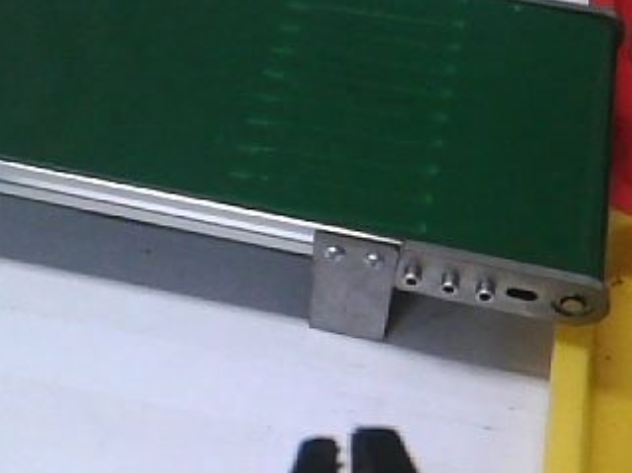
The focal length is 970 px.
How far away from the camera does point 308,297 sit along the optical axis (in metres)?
0.436

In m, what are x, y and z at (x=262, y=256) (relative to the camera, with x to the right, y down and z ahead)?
(-0.025, 0.009, 0.449)

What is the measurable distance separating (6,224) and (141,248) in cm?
6.3

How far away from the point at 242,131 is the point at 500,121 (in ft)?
0.354

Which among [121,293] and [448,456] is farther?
[121,293]

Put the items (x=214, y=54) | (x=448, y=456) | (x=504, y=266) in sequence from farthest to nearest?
(x=214, y=54)
(x=448, y=456)
(x=504, y=266)

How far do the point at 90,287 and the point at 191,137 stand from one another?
0.089 metres

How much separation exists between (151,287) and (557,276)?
0.179 meters

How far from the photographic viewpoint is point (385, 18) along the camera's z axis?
17.34 inches

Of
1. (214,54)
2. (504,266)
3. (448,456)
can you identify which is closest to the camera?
(504,266)

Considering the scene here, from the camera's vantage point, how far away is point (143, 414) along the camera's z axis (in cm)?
39.9

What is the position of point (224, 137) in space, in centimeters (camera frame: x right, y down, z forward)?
(-3.7, -4.0, 39.5)

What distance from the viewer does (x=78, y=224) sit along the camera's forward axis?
1.493ft

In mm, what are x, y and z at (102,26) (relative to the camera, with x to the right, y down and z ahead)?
(-93, -91, 429)

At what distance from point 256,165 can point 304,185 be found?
0.021 meters

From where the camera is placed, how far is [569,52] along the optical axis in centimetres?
43.4

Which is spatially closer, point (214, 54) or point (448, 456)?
point (448, 456)

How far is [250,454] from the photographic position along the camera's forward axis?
1.283 ft

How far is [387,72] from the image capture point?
42.2 centimetres

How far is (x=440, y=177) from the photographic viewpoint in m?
0.389

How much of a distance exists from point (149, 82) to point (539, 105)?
165 mm

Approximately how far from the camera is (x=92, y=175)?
14.97 inches

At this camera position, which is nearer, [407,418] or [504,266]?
[504,266]
